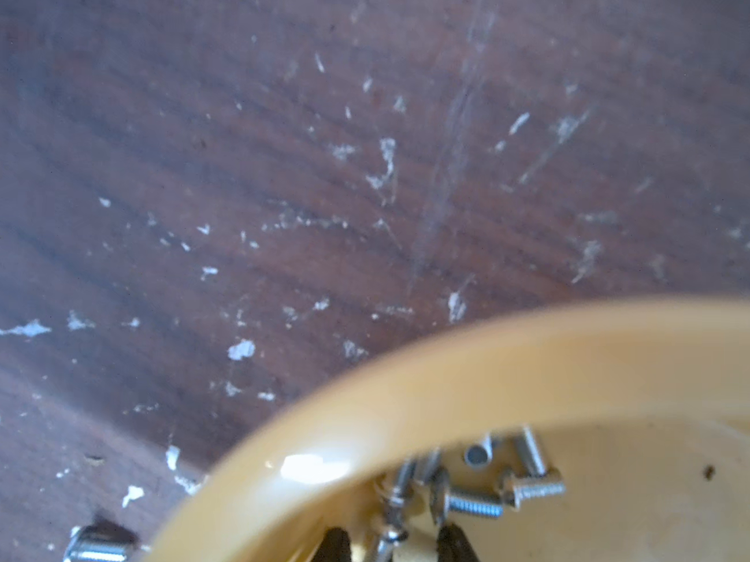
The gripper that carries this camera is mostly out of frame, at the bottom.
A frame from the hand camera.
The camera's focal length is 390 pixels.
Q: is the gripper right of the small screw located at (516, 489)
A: No
